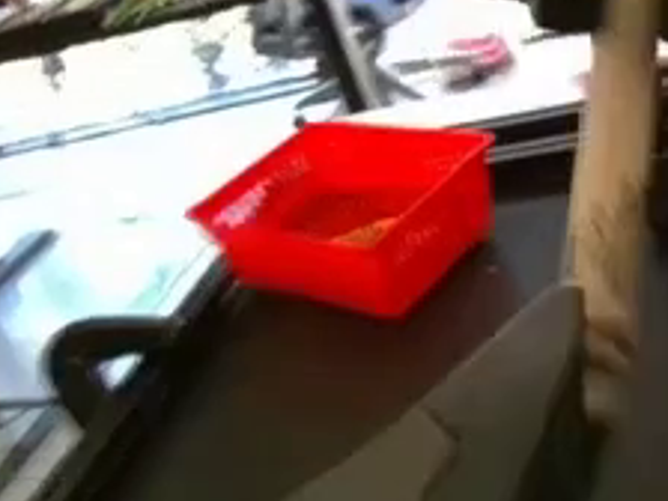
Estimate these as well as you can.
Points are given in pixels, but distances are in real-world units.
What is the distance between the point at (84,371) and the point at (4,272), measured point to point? about 8.8ft
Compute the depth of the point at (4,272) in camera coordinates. about 10.3ft
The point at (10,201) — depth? about 12.1ft
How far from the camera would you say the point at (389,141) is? about 2.0ft
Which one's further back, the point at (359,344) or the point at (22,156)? the point at (22,156)
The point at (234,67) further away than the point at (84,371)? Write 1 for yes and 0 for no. 1
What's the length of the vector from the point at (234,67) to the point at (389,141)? about 9.5ft
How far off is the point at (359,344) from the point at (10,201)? about 11.1ft
